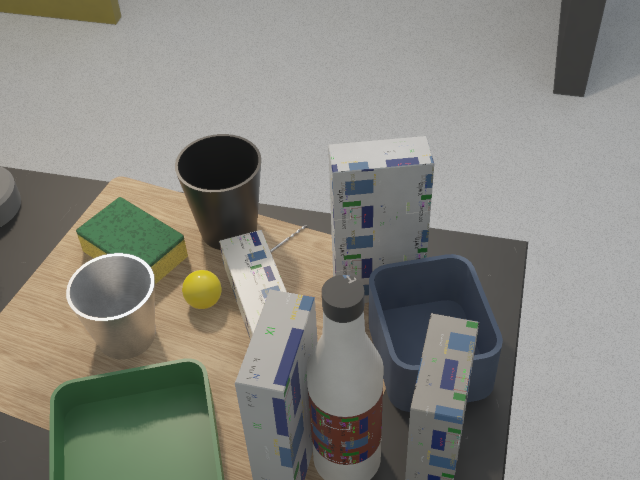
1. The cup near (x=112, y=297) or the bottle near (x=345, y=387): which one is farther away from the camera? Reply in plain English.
The cup is further away.
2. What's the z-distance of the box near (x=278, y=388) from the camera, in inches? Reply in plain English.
Looks like 24.7 inches.
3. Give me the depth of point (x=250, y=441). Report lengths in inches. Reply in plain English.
Depth: 27.2 inches.
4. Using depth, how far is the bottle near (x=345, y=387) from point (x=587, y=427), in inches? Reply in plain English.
That's roughly 40.6 inches.
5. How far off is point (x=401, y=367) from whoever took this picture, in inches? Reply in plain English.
The depth is 30.2 inches.
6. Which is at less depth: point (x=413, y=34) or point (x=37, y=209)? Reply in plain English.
Point (x=37, y=209).
